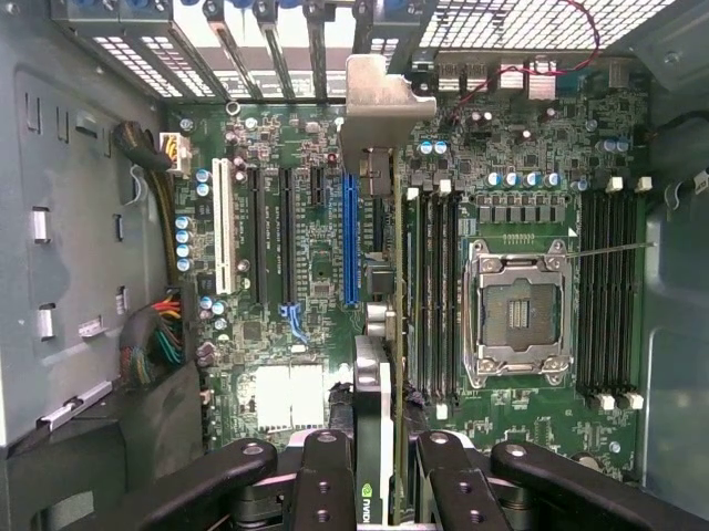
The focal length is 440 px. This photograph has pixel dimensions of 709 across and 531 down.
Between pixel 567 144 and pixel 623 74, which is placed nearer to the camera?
pixel 623 74

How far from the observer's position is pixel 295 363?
0.296m

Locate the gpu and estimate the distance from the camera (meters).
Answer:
(373, 386), 0.134 meters

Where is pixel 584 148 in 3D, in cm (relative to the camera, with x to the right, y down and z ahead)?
(15.8, -8.3, 29.6)

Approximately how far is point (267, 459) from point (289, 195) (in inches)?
8.47

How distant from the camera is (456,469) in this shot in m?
0.091

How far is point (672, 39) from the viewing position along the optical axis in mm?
221

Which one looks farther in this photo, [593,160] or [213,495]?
[593,160]

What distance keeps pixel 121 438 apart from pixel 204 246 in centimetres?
13.8

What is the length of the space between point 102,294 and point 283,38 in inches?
5.88

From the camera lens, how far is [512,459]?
9.5cm

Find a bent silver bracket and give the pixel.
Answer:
(383, 106)

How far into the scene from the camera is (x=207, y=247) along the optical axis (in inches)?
11.32

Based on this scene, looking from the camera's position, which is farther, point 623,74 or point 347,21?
point 623,74

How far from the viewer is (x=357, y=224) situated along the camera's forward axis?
0.290 m

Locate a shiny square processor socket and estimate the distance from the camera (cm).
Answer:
[519,310], 30.0 cm

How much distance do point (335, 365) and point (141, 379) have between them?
123mm

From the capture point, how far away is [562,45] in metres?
0.249

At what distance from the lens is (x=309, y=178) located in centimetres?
28.8

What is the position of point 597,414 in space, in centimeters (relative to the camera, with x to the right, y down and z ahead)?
(17.5, 10.4, 31.1)

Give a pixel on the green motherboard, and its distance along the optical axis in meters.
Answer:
(299, 321), 0.295 meters
